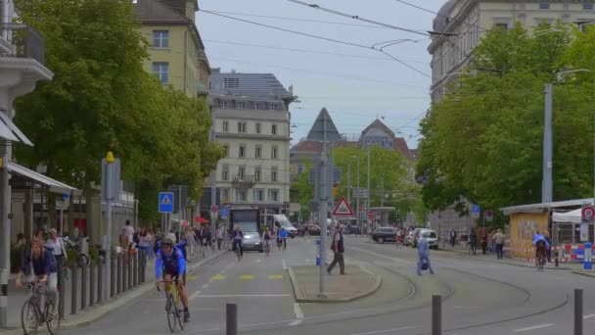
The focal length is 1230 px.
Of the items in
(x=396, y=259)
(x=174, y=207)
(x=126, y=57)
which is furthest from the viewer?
(x=396, y=259)

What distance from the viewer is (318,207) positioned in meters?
31.3

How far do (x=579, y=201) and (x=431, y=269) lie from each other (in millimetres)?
16199

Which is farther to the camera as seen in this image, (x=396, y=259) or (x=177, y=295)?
(x=396, y=259)

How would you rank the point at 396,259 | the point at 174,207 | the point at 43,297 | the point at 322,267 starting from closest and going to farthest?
the point at 43,297, the point at 322,267, the point at 174,207, the point at 396,259

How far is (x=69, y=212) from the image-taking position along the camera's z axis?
43.6 meters

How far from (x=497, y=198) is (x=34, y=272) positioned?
54233 mm

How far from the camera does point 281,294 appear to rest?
32094 millimetres

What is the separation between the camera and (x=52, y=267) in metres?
20.8

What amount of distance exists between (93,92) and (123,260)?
6.36 meters

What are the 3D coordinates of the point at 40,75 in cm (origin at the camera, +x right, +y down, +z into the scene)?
(-547, -195, 2619)

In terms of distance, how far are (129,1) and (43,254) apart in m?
18.5

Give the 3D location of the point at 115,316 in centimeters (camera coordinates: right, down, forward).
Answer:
(-368, 302, 2492)

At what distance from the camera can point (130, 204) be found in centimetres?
7050

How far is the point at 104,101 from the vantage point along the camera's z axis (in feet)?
121

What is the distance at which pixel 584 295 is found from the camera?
1307 inches

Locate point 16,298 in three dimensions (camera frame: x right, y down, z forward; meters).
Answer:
(-6.51, 3.02, 28.48)

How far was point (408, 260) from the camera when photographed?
62.3 meters

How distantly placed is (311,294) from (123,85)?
1059 centimetres

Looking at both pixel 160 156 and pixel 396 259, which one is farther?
pixel 396 259

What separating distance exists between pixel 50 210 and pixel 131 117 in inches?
228

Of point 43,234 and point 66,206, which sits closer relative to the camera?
point 43,234

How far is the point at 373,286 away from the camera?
34219 mm
